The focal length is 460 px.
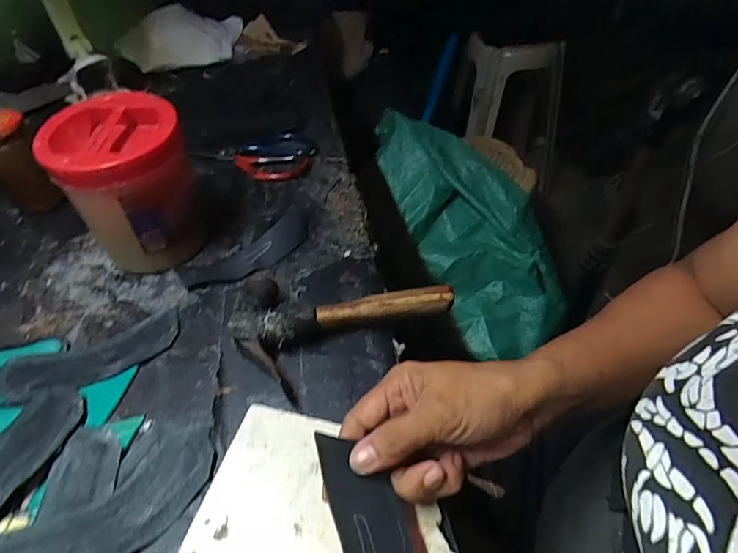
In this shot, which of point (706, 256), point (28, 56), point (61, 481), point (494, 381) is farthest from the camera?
point (28, 56)

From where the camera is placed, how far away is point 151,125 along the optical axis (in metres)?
0.43

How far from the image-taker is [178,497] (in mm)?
307

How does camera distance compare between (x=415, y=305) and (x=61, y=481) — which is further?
(x=415, y=305)

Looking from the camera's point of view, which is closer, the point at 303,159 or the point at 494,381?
the point at 494,381

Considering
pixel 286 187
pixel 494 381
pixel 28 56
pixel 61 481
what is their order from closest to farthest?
pixel 494 381, pixel 61 481, pixel 286 187, pixel 28 56

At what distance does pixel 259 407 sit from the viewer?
0.33m

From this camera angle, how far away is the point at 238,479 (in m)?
0.30

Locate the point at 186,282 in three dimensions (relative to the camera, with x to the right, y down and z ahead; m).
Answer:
(-0.182, 0.006, 0.450)

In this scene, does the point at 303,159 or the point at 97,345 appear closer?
the point at 97,345

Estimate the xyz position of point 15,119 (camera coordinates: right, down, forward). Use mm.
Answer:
(-378, -167, 477)

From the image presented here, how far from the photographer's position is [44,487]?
306 millimetres

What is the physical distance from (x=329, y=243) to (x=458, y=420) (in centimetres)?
27.4

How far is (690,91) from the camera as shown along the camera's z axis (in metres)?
0.58

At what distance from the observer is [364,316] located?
1.273ft

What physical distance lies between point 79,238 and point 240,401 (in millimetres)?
309

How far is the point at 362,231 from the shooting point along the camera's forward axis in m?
0.50

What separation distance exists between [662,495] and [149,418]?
335mm

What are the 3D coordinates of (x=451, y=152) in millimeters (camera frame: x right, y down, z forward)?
(180, -270, 1011)

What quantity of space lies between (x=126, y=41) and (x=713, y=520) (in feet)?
3.06

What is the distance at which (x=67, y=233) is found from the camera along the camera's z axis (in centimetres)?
51.6

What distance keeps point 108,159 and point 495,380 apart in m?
0.34

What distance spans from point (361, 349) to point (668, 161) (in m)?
0.53
